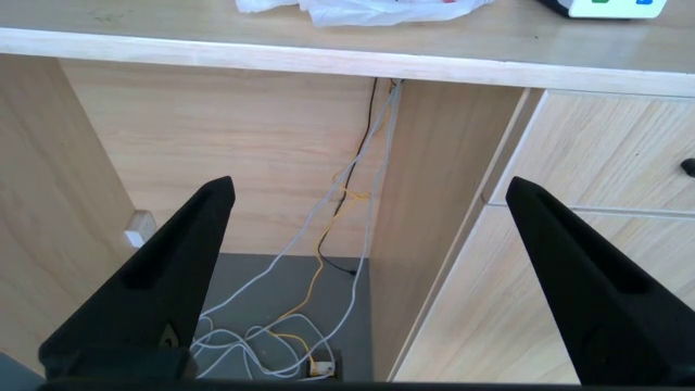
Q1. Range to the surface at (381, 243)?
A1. ~1000 mm.

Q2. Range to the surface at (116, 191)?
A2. ~1004 mm.

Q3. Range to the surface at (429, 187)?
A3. ~576 mm.

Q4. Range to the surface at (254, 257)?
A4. ~1251 mm.

